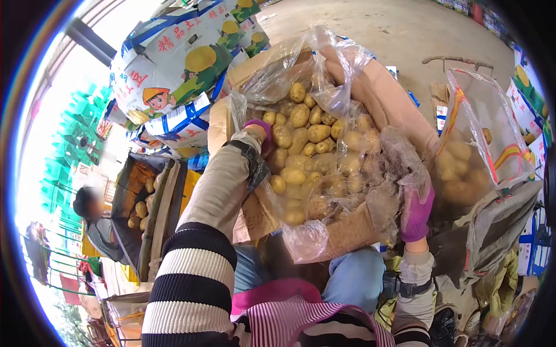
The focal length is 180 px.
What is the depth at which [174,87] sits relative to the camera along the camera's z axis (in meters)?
0.377

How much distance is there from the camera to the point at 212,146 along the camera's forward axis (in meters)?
0.432

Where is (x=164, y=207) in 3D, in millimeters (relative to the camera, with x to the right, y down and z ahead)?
(-344, 57, 418)

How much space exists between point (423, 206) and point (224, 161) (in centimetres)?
34.6

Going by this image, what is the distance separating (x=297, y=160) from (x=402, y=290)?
0.474 meters

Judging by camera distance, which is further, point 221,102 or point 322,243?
point 221,102

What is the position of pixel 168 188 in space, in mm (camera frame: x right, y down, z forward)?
(-335, 5, 428)

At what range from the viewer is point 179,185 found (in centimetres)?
45.4

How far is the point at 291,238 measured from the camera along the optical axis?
346mm

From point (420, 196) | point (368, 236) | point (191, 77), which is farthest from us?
point (191, 77)

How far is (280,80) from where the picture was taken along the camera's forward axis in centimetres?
46.0

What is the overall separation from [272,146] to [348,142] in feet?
0.812

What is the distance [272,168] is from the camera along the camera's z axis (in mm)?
568

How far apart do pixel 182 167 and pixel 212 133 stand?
0.136 metres

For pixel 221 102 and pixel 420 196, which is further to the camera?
pixel 221 102

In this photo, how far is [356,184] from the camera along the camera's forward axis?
1.427ft

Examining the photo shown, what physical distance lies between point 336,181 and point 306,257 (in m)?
0.209

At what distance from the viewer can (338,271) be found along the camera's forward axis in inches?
14.52

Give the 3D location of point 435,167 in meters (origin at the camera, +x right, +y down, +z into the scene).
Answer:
(0.472, -0.062, 0.410)

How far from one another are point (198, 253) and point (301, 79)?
23.23 inches

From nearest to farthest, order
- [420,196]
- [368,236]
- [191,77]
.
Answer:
[420,196], [368,236], [191,77]

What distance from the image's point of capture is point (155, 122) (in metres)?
0.535
